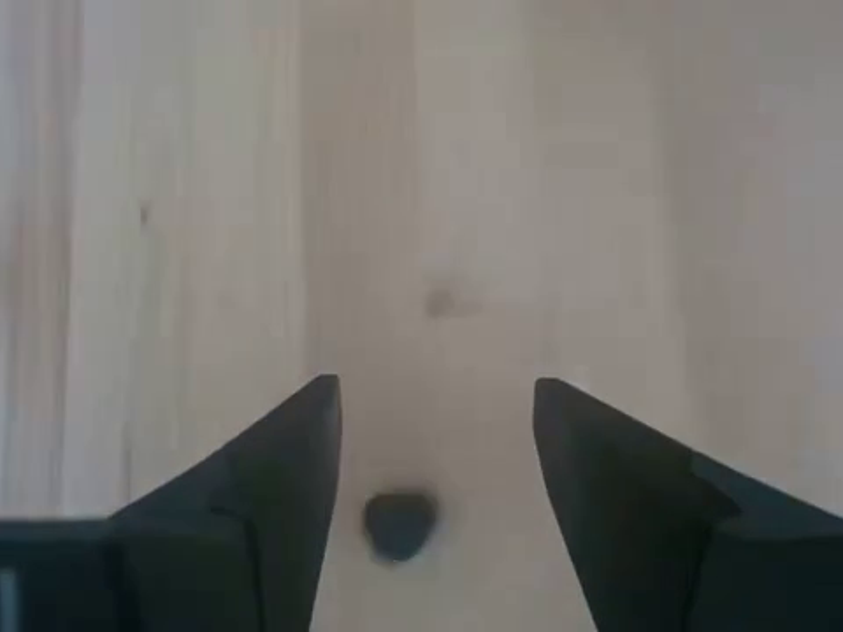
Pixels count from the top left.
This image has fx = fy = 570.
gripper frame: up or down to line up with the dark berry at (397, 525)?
down
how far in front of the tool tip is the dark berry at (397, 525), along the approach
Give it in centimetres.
6.6 centimetres
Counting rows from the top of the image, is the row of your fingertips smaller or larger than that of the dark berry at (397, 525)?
smaller
